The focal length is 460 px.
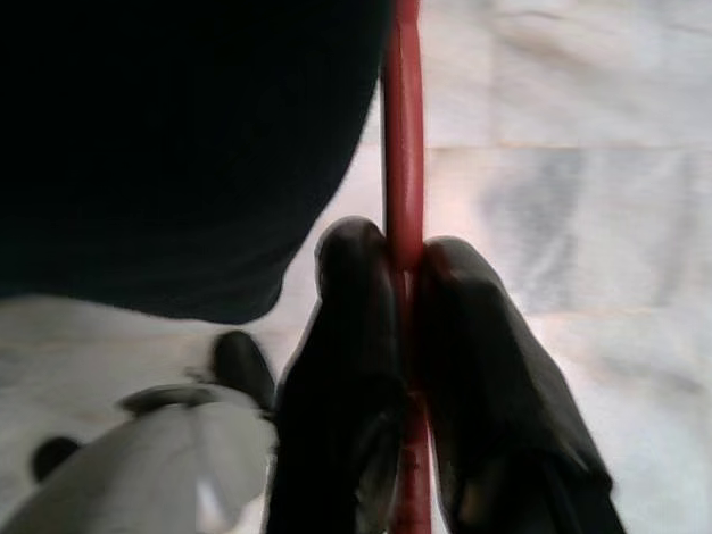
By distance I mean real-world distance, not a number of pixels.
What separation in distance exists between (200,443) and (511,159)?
58.1 cm

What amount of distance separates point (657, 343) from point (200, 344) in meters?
0.67

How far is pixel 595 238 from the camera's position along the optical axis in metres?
0.69

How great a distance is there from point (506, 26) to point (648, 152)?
0.31 m

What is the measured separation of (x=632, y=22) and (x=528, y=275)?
0.48m

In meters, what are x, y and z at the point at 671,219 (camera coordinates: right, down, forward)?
(0.500, -0.075, 0.719)

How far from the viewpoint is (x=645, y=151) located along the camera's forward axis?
73.4cm

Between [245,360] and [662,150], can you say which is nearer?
[245,360]

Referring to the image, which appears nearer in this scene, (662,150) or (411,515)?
(411,515)

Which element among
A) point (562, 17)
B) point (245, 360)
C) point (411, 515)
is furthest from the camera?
point (562, 17)

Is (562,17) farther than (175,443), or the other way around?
(562,17)

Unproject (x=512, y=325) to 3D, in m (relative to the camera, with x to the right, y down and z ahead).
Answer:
(0.023, 0.009, 0.068)

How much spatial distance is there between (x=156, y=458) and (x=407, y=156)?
0.730ft

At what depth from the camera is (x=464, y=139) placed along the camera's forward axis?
2.187 ft

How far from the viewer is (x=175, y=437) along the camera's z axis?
0.26 meters

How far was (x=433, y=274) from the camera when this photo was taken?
0.08 m

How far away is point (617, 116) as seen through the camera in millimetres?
734

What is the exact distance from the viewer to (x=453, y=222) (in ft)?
2.16

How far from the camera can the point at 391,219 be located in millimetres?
88

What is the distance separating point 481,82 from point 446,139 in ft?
0.36

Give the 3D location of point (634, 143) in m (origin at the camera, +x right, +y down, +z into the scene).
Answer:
(0.449, -0.199, 0.732)

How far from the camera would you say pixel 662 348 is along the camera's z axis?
687 millimetres

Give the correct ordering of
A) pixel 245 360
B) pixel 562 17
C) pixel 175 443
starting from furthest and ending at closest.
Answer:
pixel 562 17, pixel 245 360, pixel 175 443
